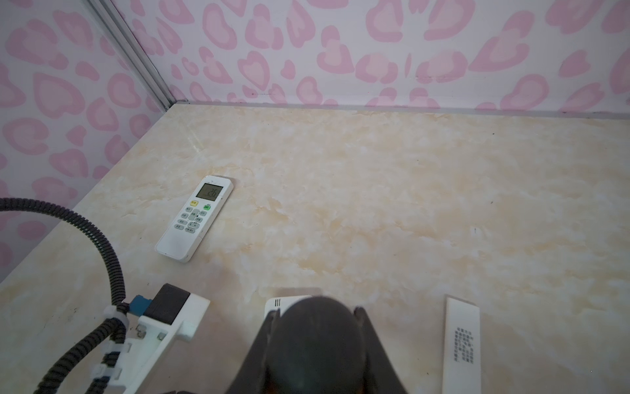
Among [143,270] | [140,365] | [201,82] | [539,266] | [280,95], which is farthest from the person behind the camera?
[201,82]

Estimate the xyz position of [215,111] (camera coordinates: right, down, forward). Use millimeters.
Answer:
(-224, -186, 507)

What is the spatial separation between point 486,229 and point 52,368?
39.6 cm

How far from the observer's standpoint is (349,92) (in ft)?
1.474

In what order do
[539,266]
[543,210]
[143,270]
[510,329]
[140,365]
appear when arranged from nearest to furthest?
[140,365]
[510,329]
[539,266]
[543,210]
[143,270]

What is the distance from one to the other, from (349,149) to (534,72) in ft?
0.986

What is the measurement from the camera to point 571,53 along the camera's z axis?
0.313 metres

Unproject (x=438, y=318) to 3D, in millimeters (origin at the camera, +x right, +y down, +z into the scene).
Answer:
(126, 114, 221)

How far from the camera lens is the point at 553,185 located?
0.281m

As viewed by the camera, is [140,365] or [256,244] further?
[256,244]

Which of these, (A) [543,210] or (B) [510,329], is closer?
(B) [510,329]

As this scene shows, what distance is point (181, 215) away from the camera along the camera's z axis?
1.077ft

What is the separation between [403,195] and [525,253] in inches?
5.49

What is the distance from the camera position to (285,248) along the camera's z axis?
0.291 m

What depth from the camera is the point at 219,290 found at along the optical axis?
0.896ft

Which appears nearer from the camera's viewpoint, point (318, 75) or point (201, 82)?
point (318, 75)

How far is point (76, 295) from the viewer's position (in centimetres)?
30.1

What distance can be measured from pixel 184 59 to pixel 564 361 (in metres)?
0.737

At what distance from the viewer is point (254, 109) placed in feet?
1.602

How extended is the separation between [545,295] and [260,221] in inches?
12.96

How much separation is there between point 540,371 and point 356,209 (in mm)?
217

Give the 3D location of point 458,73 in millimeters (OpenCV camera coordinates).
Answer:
(244, -195, 370)

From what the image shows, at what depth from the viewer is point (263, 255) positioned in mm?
290
